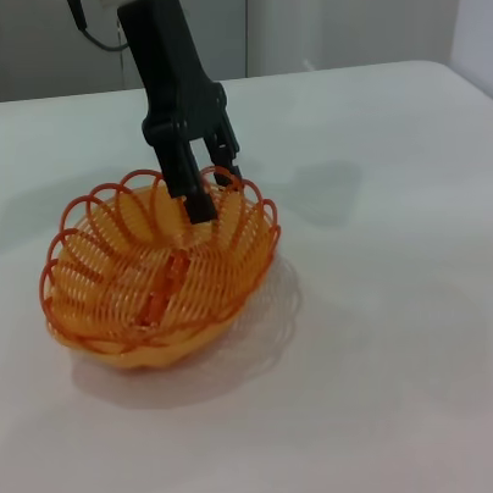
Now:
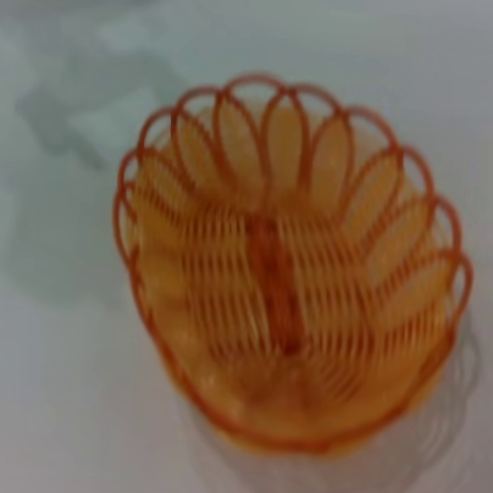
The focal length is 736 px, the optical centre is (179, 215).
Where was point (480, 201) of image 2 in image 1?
[420, 384]
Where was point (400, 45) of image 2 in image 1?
[342, 245]
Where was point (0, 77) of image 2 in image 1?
out of view
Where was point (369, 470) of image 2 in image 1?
out of view
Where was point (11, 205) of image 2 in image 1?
out of view
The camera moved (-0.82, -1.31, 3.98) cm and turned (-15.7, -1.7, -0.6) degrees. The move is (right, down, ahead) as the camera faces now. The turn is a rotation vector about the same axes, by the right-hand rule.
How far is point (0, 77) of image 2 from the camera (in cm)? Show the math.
Match in image 1: out of view, so can't triangulate
Estimated depth ≈ 47.2 cm
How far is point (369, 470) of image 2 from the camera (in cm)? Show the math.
Match in image 1: out of view, so can't triangulate
Estimated depth ≈ 29.6 cm
